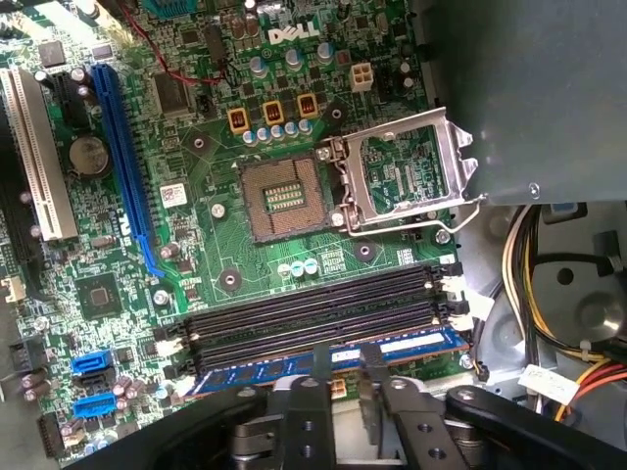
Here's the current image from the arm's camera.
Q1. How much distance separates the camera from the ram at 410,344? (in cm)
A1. Around 18.2 cm.

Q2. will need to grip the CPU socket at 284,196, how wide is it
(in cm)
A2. Around 4.1 cm.

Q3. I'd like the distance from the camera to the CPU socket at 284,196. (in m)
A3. Around 0.209 m.

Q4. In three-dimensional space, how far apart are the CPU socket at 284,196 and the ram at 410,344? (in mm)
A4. Around 99 mm.

